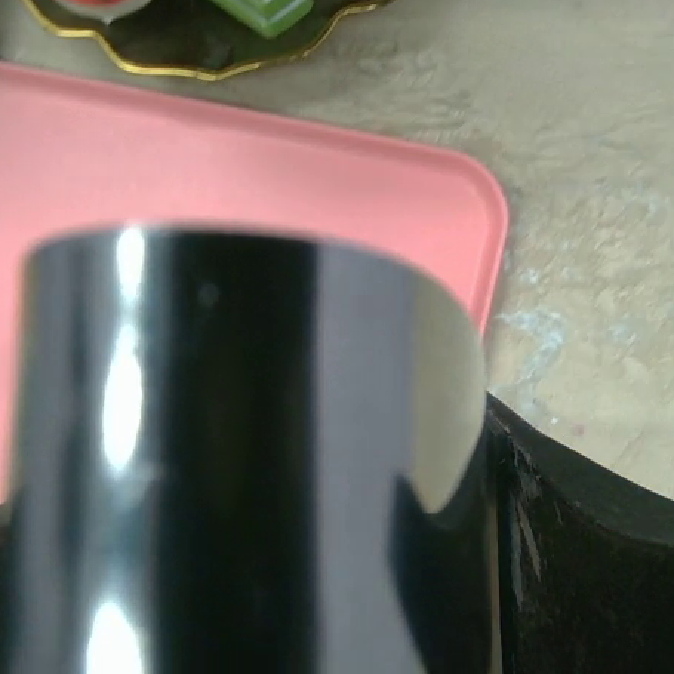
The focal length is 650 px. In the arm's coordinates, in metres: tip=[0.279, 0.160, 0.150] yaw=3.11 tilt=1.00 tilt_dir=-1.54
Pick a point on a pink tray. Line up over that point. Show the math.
Pink tray: pixel (48, 154)
Where the gripper would land: (343, 394)
Error right in the image ~ -0.168 m
Error up in the image ~ 0.122 m
Image right, in the arm's axes = (cos(yaw), sin(yaw)) = (cos(3.11), sin(3.11)) = (-1.000, 0.032)
Image up, in the arm's axes = (-sin(yaw), cos(yaw)) = (-0.032, -1.000)
Move = error right * image right + error up * image up = -0.168 * (-1.000, 0.032) + 0.122 * (-0.032, -1.000) = (0.164, -0.127) m
Goal = tip + move = (0.279, 0.160) + (0.164, -0.127) = (0.443, 0.033) m
Distance to move = sqrt(0.164**2 + (-0.127)**2) = 0.207 m
Lined up before the move (within 0.02 m)? 0.207 >= 0.02, so no
